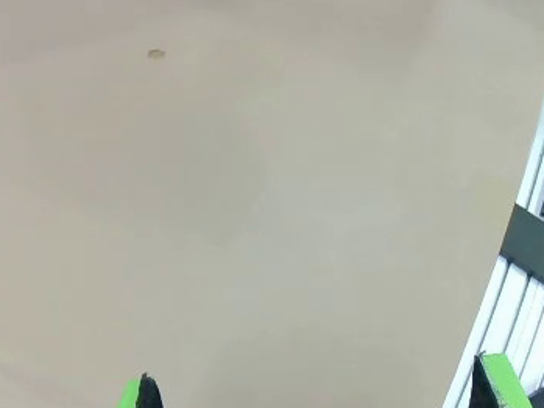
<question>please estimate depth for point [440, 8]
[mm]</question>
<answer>526 millimetres</answer>
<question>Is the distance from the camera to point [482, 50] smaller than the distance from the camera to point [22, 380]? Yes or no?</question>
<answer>no</answer>
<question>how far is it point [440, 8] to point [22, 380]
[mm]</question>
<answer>524 millimetres</answer>
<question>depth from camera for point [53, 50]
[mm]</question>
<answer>511 millimetres</answer>
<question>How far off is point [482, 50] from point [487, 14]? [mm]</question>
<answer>45 millimetres</answer>
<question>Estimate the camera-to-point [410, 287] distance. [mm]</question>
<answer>460 millimetres</answer>
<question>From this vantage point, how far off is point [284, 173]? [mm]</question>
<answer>483 millimetres</answer>
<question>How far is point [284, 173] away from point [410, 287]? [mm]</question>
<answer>144 millimetres</answer>
